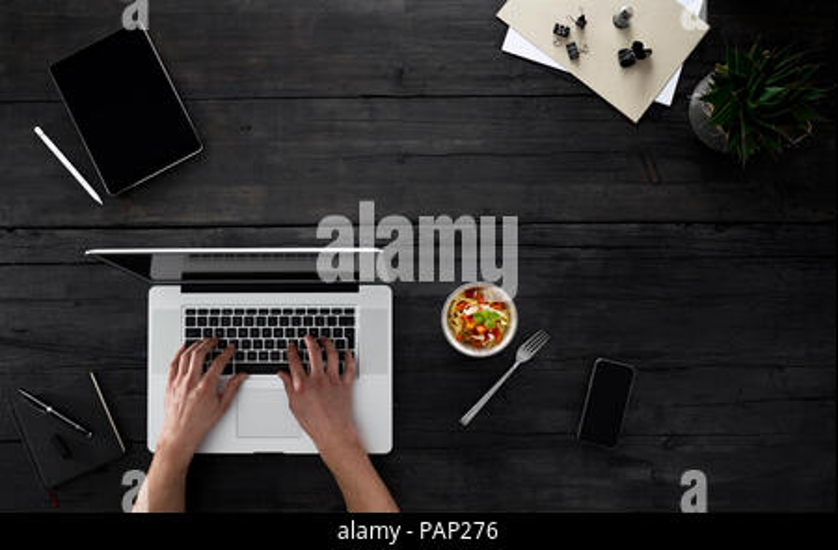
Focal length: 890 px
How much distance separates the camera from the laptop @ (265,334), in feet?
4.7 ft.
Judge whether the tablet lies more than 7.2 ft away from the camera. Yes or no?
No.
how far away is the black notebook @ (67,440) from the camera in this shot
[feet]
4.7 ft.
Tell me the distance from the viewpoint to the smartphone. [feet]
4.6 ft.
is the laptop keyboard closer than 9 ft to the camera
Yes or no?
Yes.
